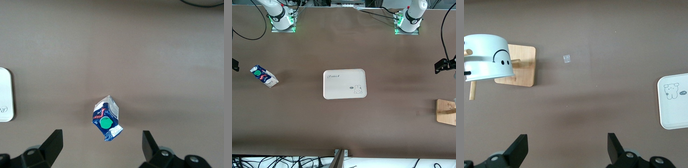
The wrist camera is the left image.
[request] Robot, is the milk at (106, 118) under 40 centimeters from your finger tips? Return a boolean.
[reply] True
